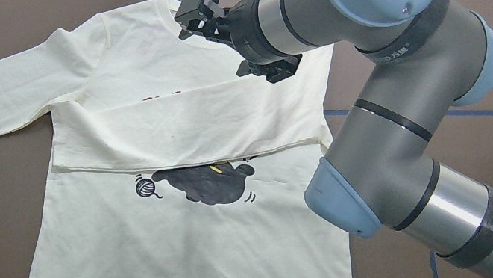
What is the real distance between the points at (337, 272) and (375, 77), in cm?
41.1
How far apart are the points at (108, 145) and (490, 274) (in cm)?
57.5
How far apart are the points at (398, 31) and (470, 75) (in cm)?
8.5
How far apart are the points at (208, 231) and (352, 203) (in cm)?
38.7
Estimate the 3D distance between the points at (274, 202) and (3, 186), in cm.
44.0
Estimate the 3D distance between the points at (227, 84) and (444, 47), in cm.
50.3
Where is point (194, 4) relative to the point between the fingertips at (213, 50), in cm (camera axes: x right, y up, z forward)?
-2.6, 2.8, -9.9
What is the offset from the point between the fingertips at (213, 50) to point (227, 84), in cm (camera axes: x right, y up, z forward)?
3.4, -0.4, 23.3
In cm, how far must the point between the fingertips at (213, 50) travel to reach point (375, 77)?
26.1
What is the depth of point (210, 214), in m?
0.828
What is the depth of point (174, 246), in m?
0.814
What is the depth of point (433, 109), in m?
0.448
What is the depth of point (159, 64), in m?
0.930
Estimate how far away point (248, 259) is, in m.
0.807
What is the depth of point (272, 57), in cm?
54.1
